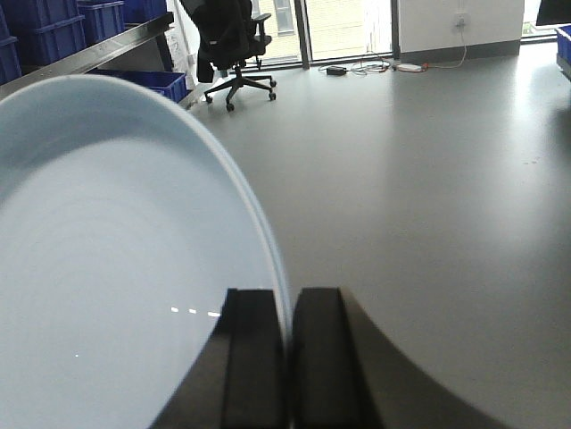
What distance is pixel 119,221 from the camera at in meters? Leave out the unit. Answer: 0.205
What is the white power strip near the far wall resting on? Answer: It is resting on the grey floor.
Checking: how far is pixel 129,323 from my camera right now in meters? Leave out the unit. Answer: 0.192
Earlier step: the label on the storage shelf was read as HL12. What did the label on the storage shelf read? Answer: It read HL12.
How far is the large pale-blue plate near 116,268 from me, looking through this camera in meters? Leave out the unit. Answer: 0.200
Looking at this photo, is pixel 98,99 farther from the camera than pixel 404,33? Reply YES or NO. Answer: NO
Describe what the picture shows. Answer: A pale, round, plate-like object fills the lower left beside dark gripper fingers, with a wide grey floor, blue bins and a black swivel seat near the windows behind.
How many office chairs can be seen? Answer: There is one office chair.
